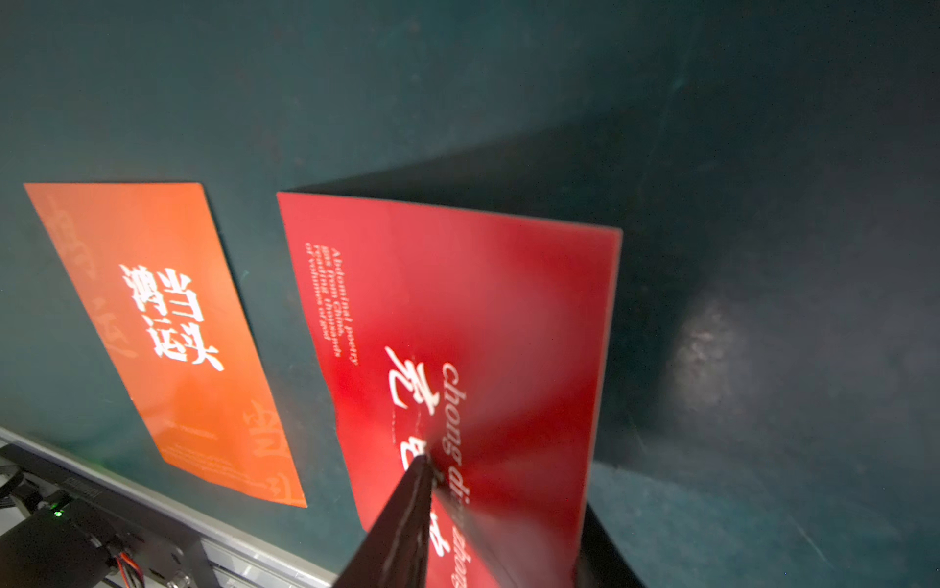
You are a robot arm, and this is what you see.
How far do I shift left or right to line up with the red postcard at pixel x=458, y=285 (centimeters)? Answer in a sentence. The side-to-side move that centers the gripper on the red postcard at pixel x=458, y=285 is 0.4 cm to the left.
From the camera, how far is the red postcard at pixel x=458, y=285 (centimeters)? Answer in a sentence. The distance between the lens and the red postcard at pixel x=458, y=285 is 7.0 cm.
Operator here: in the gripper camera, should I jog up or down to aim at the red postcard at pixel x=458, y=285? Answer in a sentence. Judging by the wrist camera, the tool tip reaches alignment with the red postcard at pixel x=458, y=285 by moving up.
